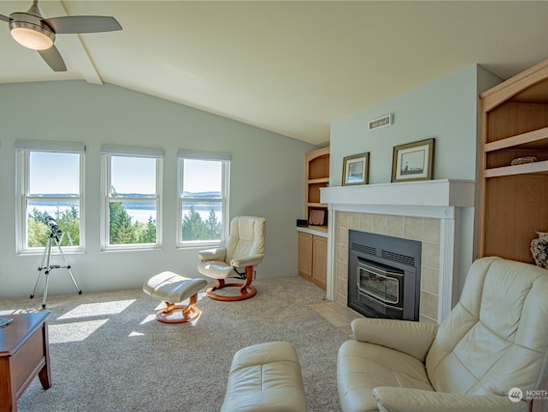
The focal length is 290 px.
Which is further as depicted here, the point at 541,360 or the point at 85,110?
the point at 85,110

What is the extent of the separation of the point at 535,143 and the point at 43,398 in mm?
3701

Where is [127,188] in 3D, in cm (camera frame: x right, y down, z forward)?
(-211, -25, 416)

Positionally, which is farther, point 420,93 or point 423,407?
point 420,93

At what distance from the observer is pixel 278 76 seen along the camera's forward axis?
289 centimetres

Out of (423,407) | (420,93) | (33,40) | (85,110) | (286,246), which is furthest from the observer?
(286,246)

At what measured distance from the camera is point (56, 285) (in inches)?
150

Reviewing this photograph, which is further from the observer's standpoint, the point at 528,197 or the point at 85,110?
the point at 85,110

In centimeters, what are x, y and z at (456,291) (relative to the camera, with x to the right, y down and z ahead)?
(144, 68, 230)

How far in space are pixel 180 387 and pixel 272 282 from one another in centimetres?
263

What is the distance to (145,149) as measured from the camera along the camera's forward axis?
4.12 m

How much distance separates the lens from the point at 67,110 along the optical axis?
12.5ft

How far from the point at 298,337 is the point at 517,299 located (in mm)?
1836

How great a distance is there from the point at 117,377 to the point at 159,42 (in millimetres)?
2808

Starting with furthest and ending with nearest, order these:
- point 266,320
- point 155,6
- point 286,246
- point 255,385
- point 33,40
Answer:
point 286,246 → point 266,320 → point 155,6 → point 33,40 → point 255,385

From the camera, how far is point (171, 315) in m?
3.18

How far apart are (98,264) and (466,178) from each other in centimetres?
437

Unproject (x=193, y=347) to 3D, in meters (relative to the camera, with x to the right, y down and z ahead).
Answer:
(-0.71, 1.24, 2.54)

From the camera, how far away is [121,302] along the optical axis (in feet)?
11.7

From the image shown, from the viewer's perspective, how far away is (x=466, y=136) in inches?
87.4

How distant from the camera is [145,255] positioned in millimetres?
4168

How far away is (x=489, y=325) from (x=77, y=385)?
8.58 feet

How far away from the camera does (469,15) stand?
1708 mm
